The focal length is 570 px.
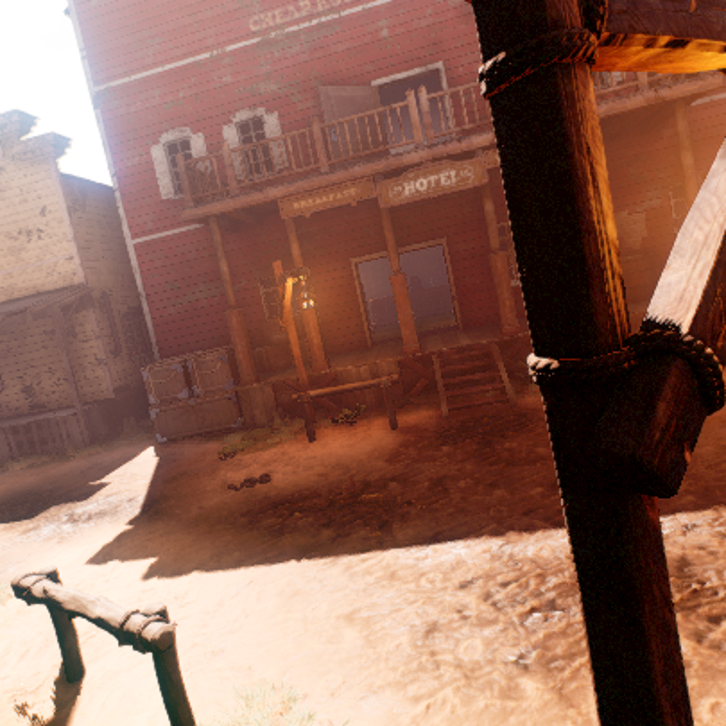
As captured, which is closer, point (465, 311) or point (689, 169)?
point (689, 169)

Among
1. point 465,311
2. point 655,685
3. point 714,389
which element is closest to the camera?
point 714,389

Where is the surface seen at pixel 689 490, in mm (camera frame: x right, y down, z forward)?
(3107, 1222, 5716)

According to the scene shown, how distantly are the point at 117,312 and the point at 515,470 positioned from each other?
44.4 ft

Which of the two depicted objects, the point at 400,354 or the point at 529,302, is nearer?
the point at 529,302

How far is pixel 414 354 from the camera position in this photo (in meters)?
11.8

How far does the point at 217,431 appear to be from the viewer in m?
12.8

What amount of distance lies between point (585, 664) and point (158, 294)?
1404 centimetres

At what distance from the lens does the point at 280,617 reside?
4.72m

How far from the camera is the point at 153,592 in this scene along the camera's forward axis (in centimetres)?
563

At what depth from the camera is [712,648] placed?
11.8ft

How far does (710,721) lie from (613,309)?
2.93 m

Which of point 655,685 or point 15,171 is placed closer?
point 655,685

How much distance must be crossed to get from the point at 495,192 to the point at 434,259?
39.3 feet

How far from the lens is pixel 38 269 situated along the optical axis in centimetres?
1534

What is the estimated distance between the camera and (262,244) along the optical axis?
1476 centimetres

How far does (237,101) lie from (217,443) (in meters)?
8.65

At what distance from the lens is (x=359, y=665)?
13.0 feet

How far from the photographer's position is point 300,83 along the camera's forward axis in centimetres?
1409

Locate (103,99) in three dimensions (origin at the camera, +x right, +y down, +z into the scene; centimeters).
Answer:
(-684, -689, 1460)

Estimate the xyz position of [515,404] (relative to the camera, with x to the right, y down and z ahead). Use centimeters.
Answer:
(258, 71, 1005)

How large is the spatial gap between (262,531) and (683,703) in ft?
18.8

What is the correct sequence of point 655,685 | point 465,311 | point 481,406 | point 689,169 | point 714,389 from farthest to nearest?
point 465,311 → point 689,169 → point 481,406 → point 655,685 → point 714,389
